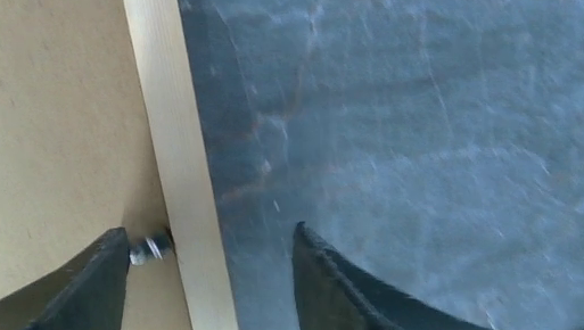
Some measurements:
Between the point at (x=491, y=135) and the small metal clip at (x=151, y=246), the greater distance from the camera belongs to the point at (x=491, y=135).
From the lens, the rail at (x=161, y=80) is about 0.147 m away.
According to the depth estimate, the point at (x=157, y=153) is 0.149 m from the camera.
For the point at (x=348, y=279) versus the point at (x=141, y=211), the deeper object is the point at (x=141, y=211).
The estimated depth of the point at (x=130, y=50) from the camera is 0.146 m.
